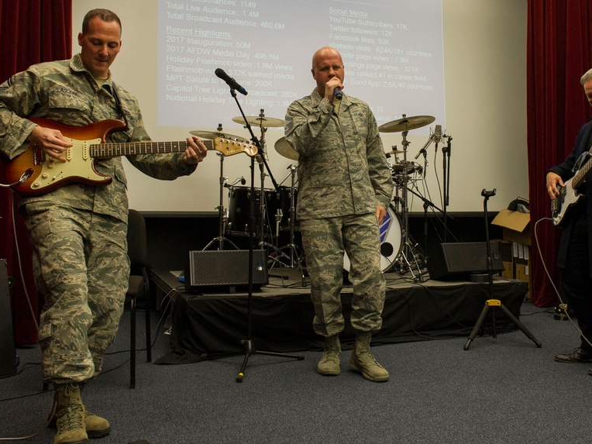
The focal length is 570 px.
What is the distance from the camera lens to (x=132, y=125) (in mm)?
2560

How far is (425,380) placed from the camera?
294 cm

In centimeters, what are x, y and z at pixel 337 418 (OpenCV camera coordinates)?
(18, 83, 239)

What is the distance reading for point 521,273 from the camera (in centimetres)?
573

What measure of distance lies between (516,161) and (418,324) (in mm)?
2848

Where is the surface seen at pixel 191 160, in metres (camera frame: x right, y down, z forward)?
(-0.44, -0.26, 2.45)

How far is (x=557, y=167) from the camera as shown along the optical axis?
11.3 ft

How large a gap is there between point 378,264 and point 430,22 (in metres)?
3.61

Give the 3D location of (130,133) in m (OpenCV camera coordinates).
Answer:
(-0.72, -0.39, 2.55)

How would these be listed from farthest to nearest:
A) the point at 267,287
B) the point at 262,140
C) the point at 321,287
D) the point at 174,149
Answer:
the point at 262,140 > the point at 267,287 > the point at 321,287 > the point at 174,149

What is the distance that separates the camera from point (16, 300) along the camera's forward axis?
13.9 feet

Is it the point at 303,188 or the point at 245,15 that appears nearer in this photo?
the point at 303,188

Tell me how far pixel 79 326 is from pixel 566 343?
3.11m

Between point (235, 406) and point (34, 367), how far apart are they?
1.55 meters

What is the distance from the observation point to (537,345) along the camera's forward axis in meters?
3.66

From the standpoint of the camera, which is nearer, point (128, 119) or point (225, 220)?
point (128, 119)

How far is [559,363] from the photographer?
3.23 metres

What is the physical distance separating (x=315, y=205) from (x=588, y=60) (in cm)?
369

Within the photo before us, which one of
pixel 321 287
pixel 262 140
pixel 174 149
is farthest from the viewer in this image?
pixel 262 140

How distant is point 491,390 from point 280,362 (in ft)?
4.20

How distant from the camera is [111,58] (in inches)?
95.1

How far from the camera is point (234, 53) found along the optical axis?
517 centimetres

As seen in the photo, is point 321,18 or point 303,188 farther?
point 321,18
